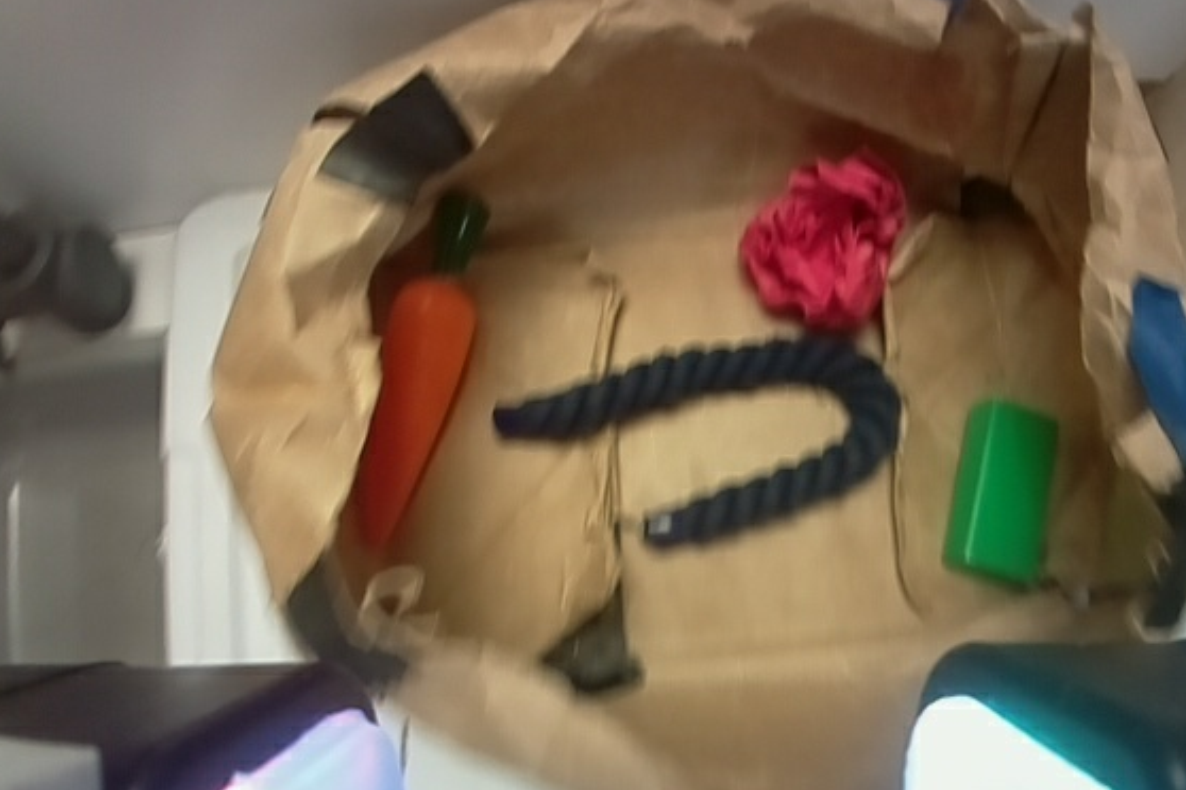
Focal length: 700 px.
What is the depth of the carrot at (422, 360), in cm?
25.0
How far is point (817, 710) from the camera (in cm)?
23.8
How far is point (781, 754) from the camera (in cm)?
23.5
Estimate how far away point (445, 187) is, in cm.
24.4
